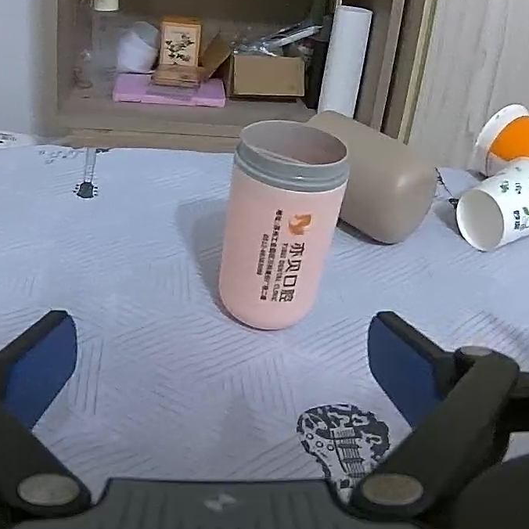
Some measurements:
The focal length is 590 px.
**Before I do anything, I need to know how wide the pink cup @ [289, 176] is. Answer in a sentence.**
I'd put it at 5.8 cm.

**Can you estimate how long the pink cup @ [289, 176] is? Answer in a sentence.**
I'd say 12.0 cm.

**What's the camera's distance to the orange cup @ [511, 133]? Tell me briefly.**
Roughly 52.5 cm.

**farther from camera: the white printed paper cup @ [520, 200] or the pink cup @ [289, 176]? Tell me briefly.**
the white printed paper cup

